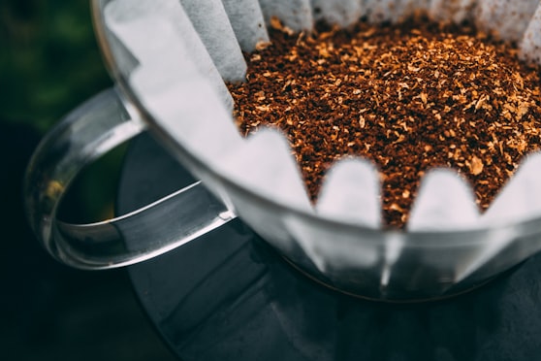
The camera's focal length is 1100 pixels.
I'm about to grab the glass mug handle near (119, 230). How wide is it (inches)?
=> 1.2 inches.
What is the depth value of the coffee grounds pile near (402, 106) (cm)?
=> 20.0 centimetres.
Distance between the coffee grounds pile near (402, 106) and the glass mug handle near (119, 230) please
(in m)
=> 0.055 metres.
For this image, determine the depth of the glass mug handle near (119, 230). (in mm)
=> 197 millimetres.
